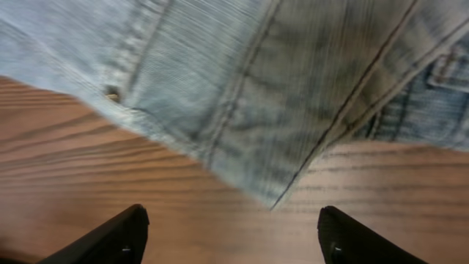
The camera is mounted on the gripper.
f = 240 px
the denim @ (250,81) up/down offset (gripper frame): Up by 0.045 metres.
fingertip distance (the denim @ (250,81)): 0.065 metres.
